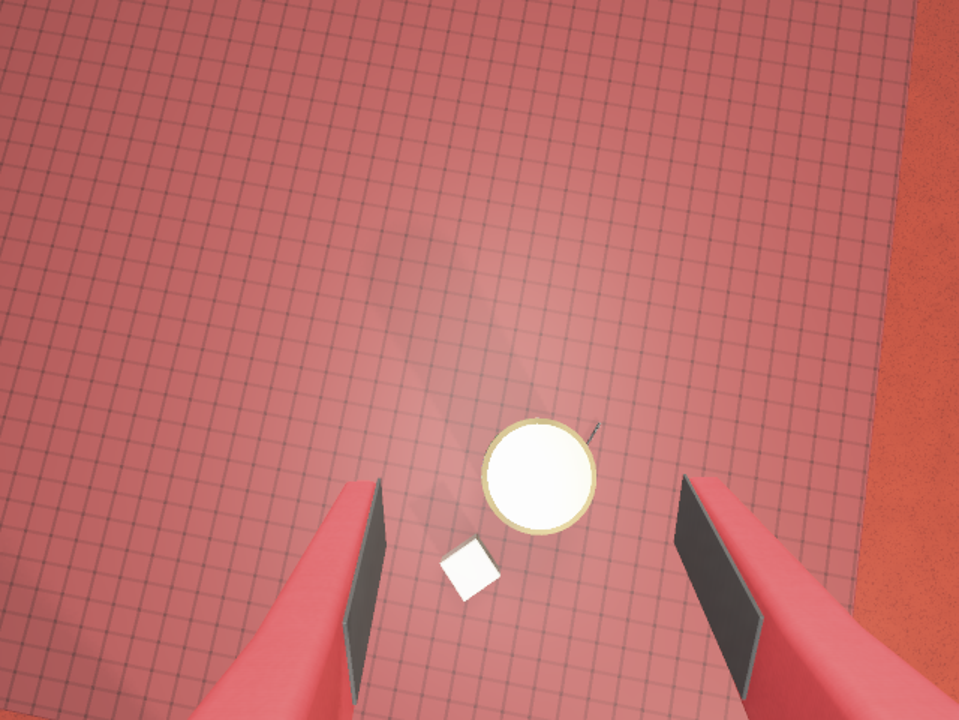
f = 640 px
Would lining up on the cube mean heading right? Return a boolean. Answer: false
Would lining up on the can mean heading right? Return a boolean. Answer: true
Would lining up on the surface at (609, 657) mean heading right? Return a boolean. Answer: true
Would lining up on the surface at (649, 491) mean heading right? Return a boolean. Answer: true
